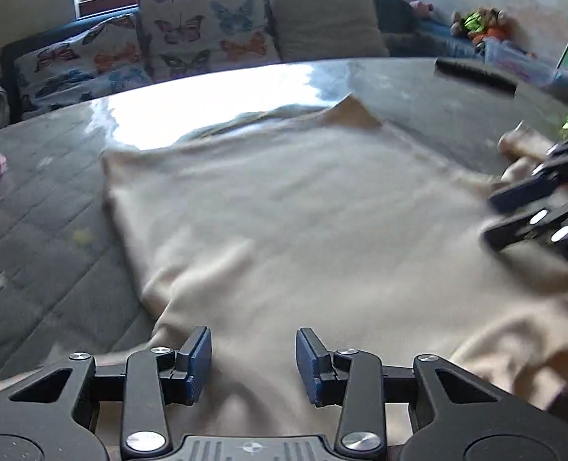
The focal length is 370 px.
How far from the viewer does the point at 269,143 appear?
35.9 centimetres

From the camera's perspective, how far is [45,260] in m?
0.23

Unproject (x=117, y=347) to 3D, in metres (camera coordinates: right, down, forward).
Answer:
(-0.092, 0.064, 0.182)

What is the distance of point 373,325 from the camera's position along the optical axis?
19.7 centimetres

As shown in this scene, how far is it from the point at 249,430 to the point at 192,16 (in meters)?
1.79

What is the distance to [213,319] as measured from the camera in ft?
0.64

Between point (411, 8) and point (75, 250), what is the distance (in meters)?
2.37

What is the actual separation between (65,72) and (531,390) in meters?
1.81

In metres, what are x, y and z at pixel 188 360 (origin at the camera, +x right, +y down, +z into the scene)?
(-0.029, 0.039, 0.105)

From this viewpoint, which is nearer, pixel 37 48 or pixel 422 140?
pixel 422 140

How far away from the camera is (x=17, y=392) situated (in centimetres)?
6.4

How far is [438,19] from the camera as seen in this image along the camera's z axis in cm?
195.7

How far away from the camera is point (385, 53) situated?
1.82m

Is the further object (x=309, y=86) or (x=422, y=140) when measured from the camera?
(x=309, y=86)

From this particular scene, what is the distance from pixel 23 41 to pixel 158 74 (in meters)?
0.75

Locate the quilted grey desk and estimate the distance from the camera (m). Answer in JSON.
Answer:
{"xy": [3, 255], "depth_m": 0.234}

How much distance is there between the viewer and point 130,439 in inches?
2.26

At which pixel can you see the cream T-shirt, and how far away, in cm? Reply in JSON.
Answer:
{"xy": [301, 215], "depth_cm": 27.2}

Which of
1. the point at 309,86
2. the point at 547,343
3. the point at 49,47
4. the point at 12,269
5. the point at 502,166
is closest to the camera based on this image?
the point at 547,343
